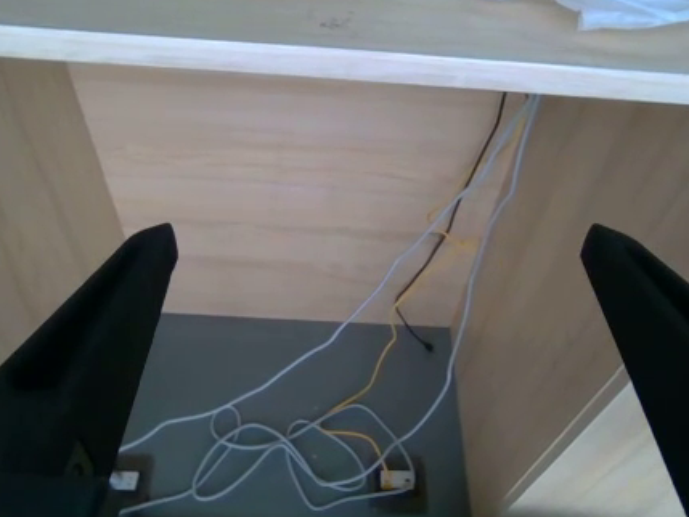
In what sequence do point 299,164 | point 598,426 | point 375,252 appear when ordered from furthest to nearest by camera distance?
point 375,252 > point 299,164 > point 598,426

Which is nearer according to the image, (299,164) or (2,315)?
(2,315)

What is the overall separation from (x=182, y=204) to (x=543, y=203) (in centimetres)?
71.4

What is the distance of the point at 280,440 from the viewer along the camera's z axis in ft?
3.94

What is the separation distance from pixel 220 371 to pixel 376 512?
0.49m

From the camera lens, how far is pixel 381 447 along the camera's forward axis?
121.0 cm

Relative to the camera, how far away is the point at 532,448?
2.821 ft

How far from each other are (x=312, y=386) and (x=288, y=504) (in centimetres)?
27.0

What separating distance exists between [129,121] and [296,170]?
319mm

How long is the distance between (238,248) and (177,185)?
20.5cm

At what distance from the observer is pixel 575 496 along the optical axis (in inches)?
34.66

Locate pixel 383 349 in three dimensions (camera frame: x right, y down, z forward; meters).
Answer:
(0.105, 0.235, 1.354)

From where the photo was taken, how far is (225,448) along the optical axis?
3.917 feet

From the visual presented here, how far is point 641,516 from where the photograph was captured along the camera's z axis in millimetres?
938

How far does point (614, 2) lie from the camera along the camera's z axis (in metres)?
0.28

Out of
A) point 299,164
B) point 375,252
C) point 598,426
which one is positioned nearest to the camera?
point 598,426

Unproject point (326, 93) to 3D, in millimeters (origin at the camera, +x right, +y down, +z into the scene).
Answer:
(-27, -284, 927)

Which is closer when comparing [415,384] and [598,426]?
[598,426]

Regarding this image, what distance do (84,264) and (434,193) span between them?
2.279 ft

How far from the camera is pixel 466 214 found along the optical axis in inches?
43.62

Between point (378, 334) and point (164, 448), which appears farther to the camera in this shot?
point (378, 334)

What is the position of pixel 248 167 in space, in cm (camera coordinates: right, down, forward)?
(-18.4, -17.5, 104.8)

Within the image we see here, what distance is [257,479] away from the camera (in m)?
1.16
